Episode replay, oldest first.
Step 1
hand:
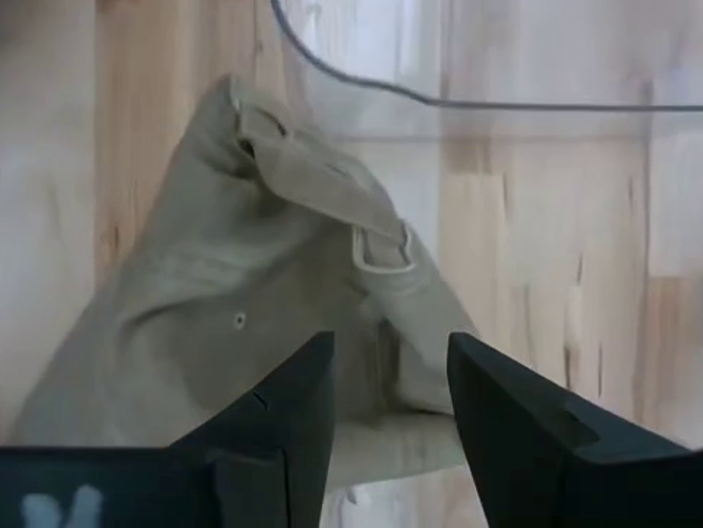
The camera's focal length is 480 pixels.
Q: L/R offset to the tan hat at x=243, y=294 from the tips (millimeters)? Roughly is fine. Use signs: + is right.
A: -58
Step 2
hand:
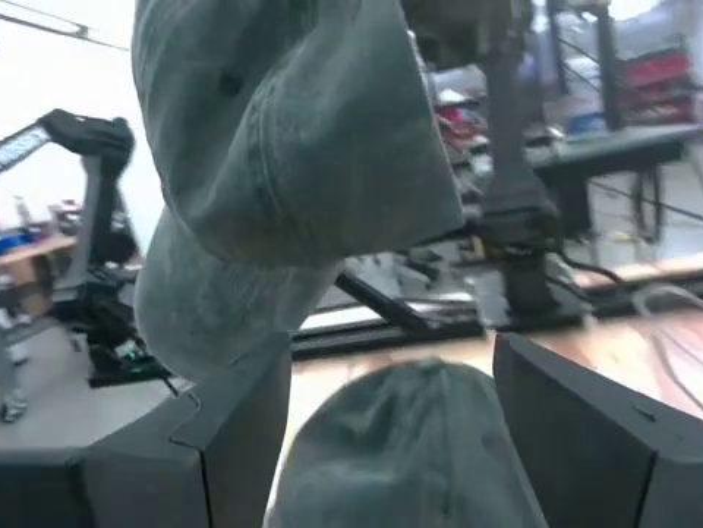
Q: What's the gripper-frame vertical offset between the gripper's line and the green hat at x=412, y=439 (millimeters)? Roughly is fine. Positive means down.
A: +125
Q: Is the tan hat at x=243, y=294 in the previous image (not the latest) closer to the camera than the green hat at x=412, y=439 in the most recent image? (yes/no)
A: yes
